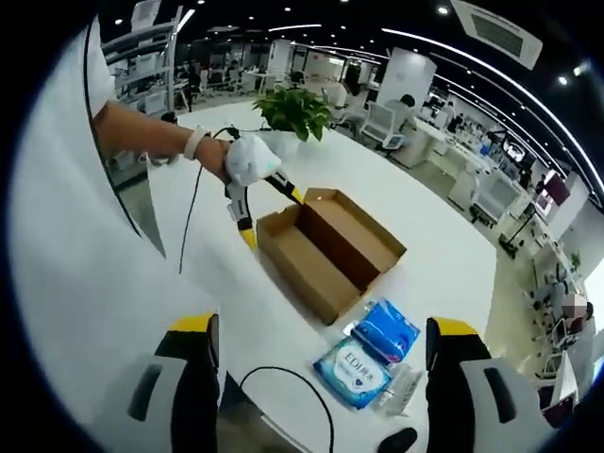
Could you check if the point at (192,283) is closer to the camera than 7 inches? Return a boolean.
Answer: false
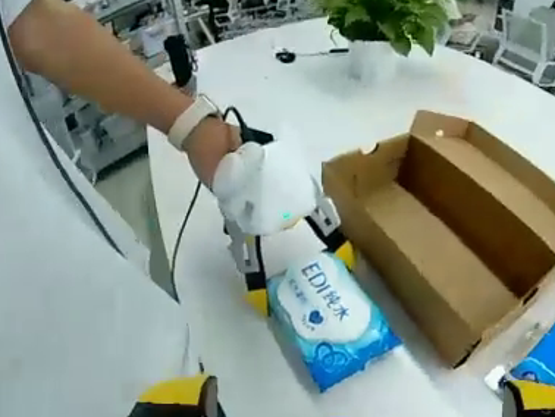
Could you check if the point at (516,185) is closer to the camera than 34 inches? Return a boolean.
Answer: true
